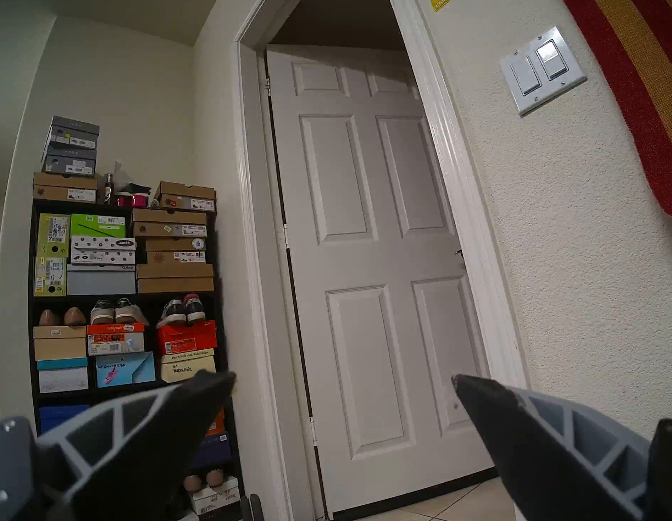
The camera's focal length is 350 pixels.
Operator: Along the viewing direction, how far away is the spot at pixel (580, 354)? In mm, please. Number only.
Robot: 439
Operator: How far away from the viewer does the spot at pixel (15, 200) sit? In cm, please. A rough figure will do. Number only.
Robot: 133
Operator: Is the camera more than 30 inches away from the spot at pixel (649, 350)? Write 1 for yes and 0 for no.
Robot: 0
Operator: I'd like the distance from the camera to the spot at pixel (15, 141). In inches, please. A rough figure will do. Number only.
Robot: 55
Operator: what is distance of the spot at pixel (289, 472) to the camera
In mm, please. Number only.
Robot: 1066
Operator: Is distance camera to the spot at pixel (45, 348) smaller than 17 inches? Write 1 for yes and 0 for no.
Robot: 0
